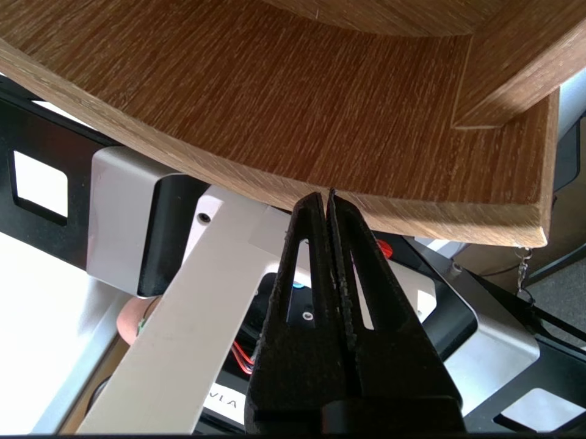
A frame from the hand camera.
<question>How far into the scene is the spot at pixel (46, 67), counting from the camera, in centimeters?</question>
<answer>about 15.8 centimeters</answer>
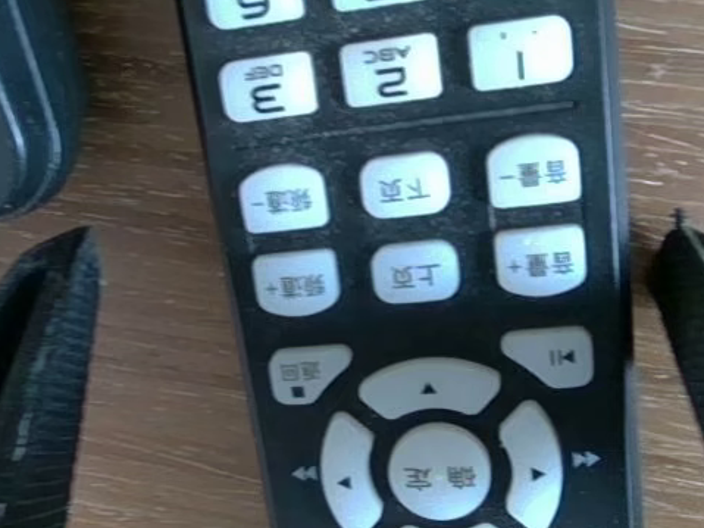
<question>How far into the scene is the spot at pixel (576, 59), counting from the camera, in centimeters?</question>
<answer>about 10.3 centimeters</answer>
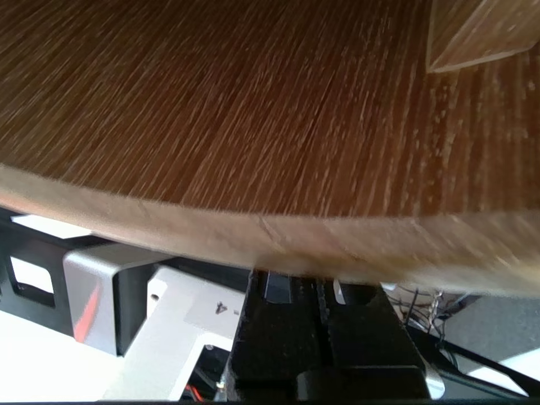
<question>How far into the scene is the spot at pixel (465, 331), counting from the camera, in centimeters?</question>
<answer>about 103.9 centimeters</answer>
